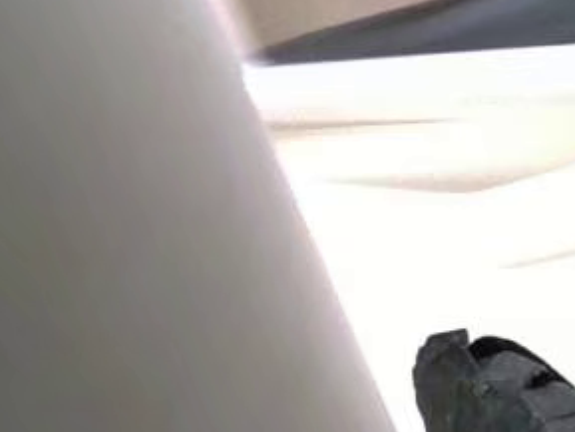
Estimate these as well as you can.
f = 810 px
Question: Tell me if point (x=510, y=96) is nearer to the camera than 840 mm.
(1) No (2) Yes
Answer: 2

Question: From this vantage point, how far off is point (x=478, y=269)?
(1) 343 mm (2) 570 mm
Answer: 1

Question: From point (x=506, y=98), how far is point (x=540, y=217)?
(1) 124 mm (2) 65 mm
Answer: 2

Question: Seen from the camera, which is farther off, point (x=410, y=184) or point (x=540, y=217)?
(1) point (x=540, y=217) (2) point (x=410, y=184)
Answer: 2

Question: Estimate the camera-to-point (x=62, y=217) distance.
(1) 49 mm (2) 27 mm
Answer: 1

